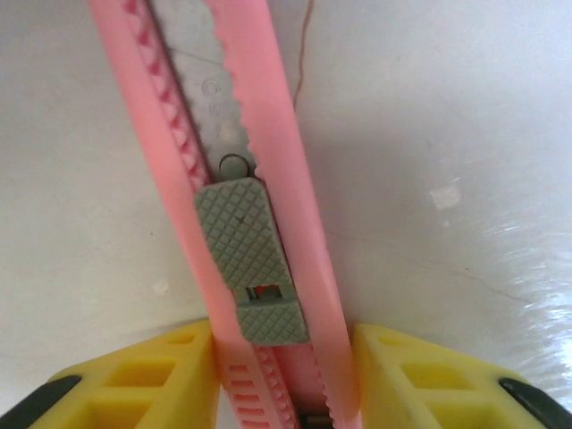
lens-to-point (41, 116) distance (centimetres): 6.8
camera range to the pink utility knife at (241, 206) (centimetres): 6.5
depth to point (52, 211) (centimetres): 7.7
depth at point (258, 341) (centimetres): 7.9
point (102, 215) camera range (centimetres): 7.7
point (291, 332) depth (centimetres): 7.7
